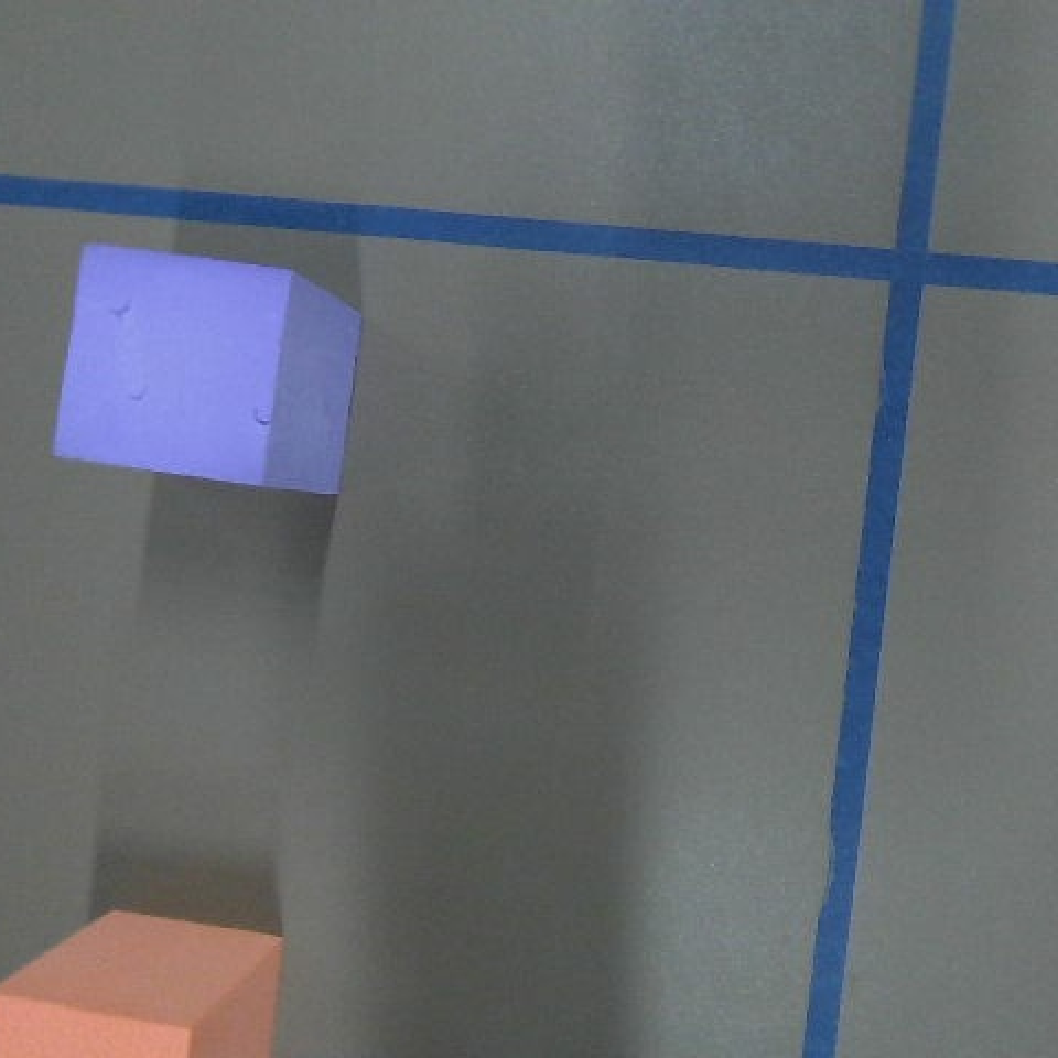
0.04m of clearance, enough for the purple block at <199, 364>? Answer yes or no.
No
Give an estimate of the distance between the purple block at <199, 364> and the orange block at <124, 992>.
0.176m
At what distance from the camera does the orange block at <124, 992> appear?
0.283m
